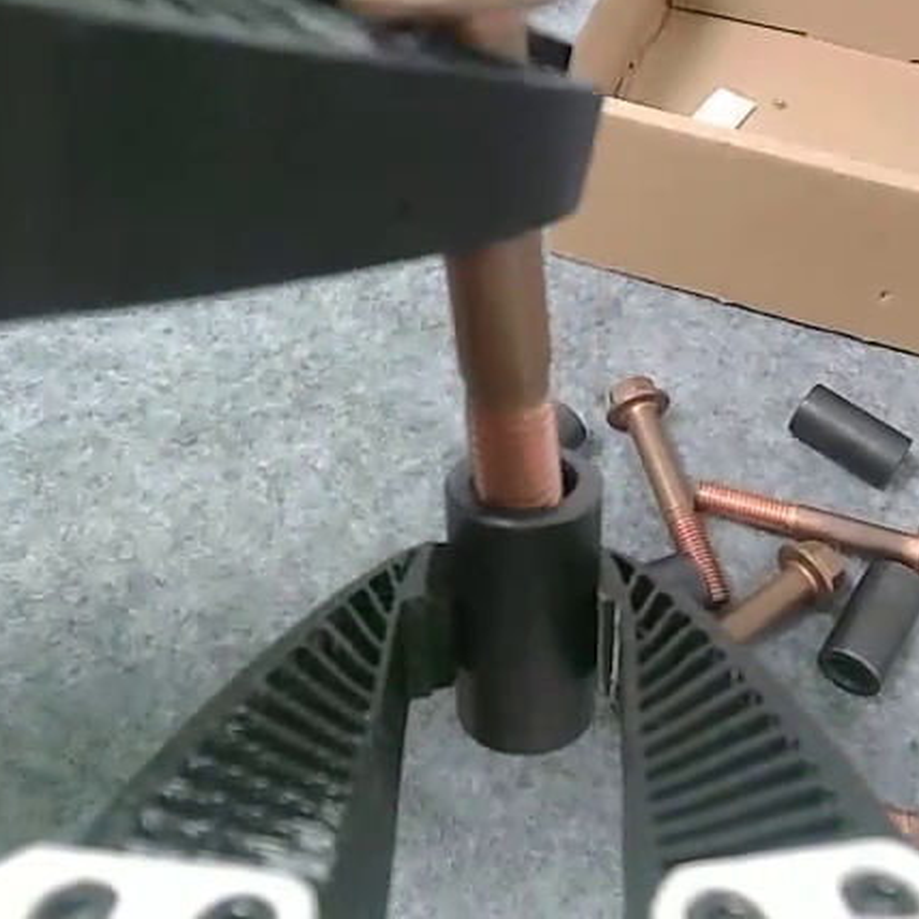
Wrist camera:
**Question:** How long is the short black metal sleeve at (x=827, y=424)?
**Answer:** 1.4 inches.

**Question:** Measure the width of the short black metal sleeve at (x=827, y=424) from the image.
**Answer:** 0.7 inches.

**Question:** Estimate depth: the short black metal sleeve at (x=827, y=424).
**Answer:** 11.8 inches.

